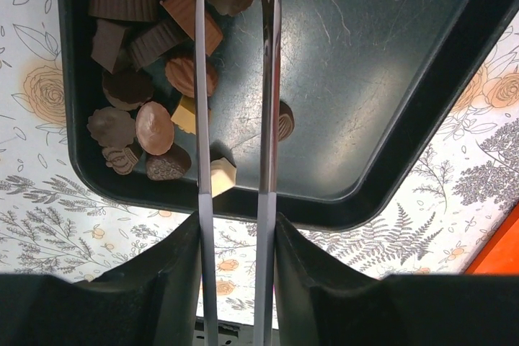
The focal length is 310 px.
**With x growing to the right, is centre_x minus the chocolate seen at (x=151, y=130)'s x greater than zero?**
yes

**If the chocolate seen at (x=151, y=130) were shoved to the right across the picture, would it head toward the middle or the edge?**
the middle

